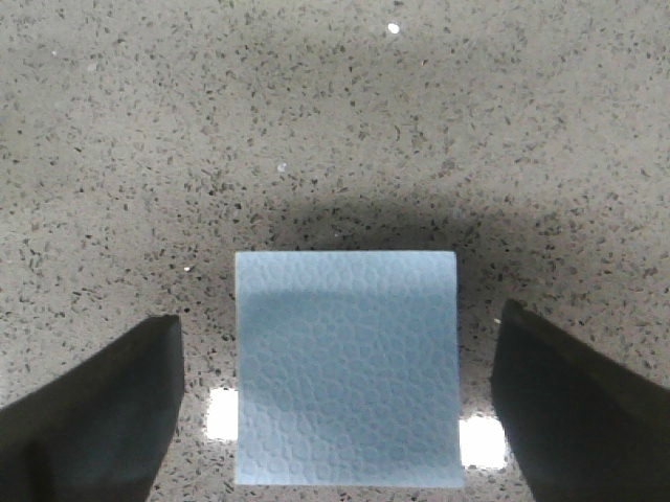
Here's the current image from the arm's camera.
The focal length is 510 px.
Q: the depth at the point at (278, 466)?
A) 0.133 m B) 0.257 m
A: A
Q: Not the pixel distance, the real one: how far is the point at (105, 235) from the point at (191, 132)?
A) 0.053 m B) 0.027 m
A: A
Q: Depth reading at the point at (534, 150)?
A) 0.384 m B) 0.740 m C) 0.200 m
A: C
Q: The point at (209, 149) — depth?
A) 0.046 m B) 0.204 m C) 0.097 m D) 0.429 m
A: B
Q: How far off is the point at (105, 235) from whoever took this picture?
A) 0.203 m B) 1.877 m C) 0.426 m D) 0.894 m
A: A
